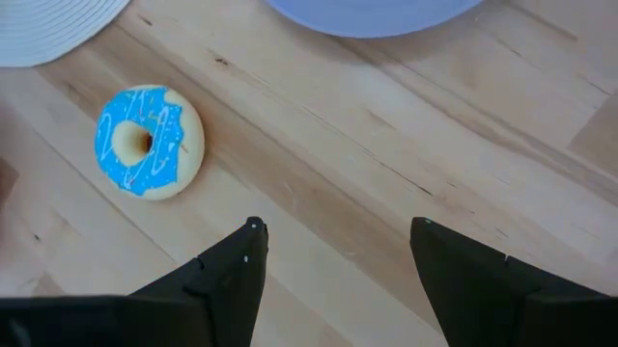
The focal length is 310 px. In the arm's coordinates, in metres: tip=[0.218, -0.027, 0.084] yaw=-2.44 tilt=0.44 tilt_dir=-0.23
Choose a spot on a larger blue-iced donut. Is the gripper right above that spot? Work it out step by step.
Larger blue-iced donut: pixel (148, 141)
Spot straight below the gripper: (365, 204)
Error right in the image ≈ -0.156 m
Error up in the image ≈ 0.044 m
Image right, in the arm's axes = (cos(yaw), sin(yaw)) = (cos(-2.44), sin(-2.44)) = (-0.764, -0.645)
Image up, in the arm's axes = (-sin(yaw), cos(yaw)) = (0.645, -0.764)
Move = error right × image right + error up × image up = -0.156 × (-0.764, -0.645) + 0.044 × (0.645, -0.764) = (0.148, 0.067) m
New position = tip + move = (0.218, -0.027) + (0.148, 0.067) = (0.366, 0.040) m
Length of the move = √(0.148² + 0.067²) = 0.162 m
Lined up (within 0.02 m)? 0.162 ≥ 0.02, so no
